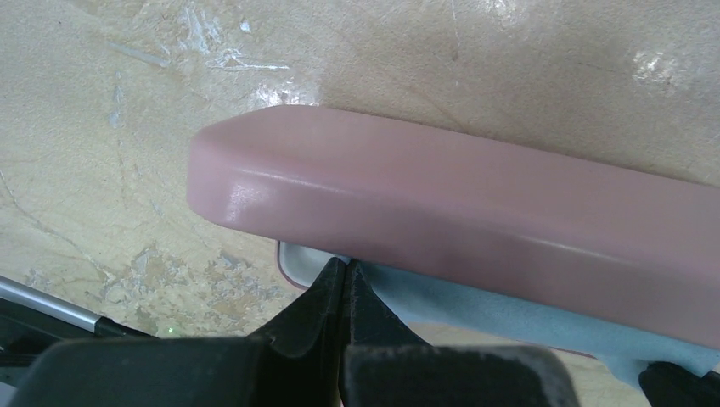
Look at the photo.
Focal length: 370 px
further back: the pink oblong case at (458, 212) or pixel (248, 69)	Pixel (248, 69).
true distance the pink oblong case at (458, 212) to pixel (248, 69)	10.9 cm.
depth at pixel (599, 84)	12.2 cm.
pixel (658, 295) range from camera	6.0 cm.
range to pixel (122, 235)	18.5 cm.
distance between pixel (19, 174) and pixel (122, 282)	7.2 cm.
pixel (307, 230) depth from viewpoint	7.1 cm.
